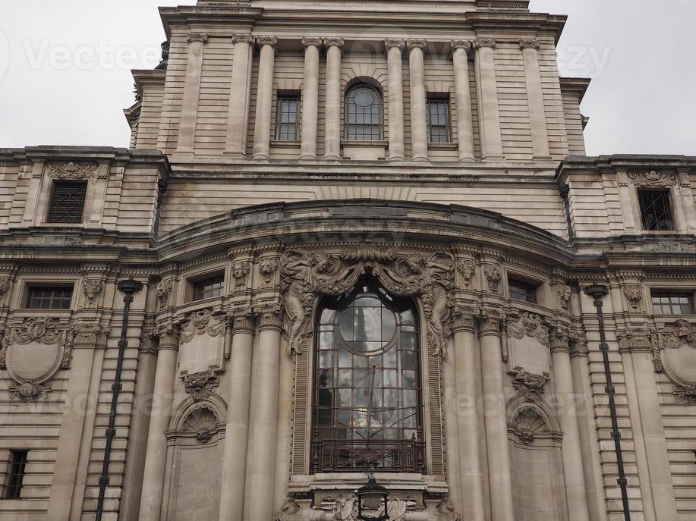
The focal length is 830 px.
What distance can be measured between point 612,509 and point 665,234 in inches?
428

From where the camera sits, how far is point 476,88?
38.0m

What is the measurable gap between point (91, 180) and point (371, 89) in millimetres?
13454

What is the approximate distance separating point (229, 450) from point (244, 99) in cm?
1708

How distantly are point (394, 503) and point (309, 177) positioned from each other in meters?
14.9

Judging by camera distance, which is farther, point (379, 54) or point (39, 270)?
point (379, 54)

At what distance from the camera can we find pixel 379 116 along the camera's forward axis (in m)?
37.9

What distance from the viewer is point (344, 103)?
1501 inches

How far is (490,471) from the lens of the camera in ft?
85.5

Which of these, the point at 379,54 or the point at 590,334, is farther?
the point at 379,54

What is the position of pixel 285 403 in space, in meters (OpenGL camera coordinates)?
(-2.01, -4.59, -26.66)

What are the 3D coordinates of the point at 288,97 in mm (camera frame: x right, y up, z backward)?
(-2730, 7549, -38404)

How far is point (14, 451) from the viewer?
2852cm

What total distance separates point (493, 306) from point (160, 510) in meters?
13.0

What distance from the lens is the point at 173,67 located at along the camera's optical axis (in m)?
38.1

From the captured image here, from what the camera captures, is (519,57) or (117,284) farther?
(519,57)

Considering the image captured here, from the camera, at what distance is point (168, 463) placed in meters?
28.0

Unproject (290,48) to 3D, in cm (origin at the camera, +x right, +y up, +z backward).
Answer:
(-271, 996, -3904)

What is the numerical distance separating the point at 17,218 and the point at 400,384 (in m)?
16.2

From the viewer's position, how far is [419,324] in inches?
1112

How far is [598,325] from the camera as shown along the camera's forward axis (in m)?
30.8
